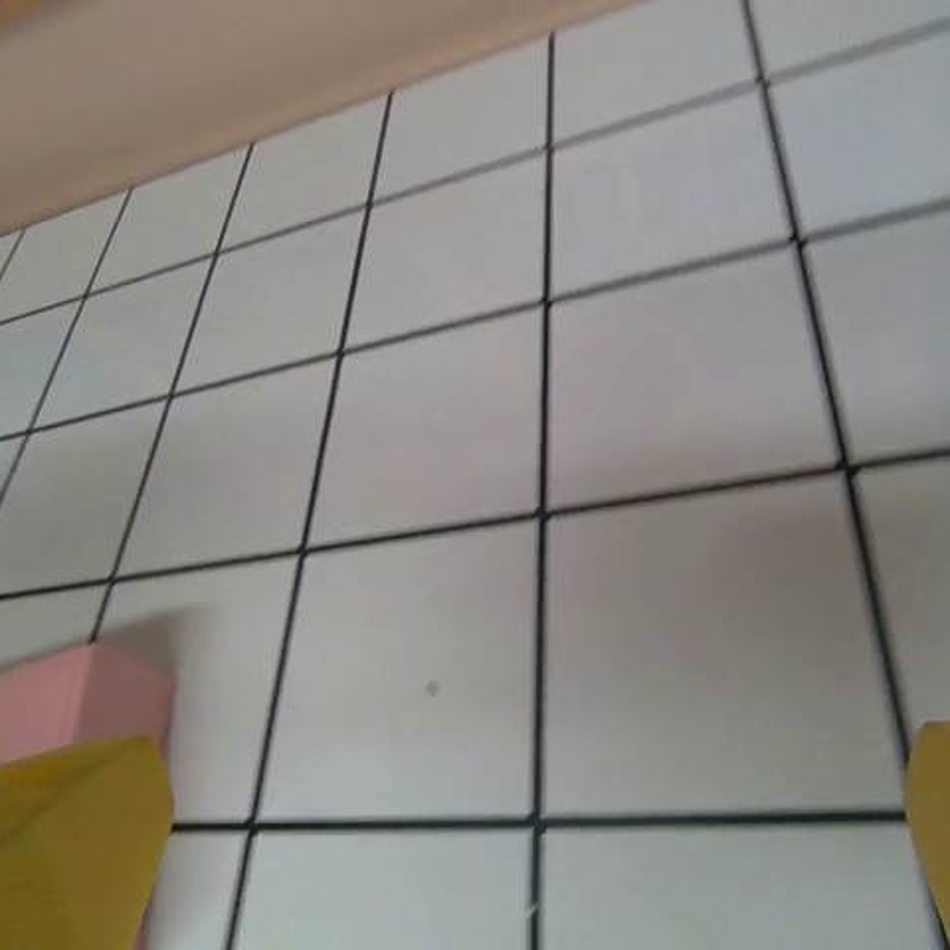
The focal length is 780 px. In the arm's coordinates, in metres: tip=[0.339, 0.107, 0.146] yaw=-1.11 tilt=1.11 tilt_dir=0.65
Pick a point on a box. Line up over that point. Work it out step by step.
Box: at (22, 703)
Going straight down, the gripper lands at: (723, 902)
Gap right in the picture: about -0.221 m
Gap up in the picture: about 0.068 m
Picture right, in the arm's axes = (cos(yaw), sin(yaw)) = (cos(-1.11), sin(-1.11)) = (0.445, -0.896)
Picture up, in the arm's axes = (-sin(yaw), cos(yaw)) = (0.896, 0.445)
Move = gap right * picture right + gap up * picture up = -0.221 * (0.445, -0.896) + 0.068 * (0.896, 0.445) = (-0.037, 0.228) m
New position = tip + move = (0.339, 0.107) + (-0.037, 0.228) = (0.302, 0.335) m
Distance to move = sqrt((-0.037)^2 + 0.228^2) = 0.231 m
Already lined up (within 0.02 m)? 0.231 >= 0.02, so no
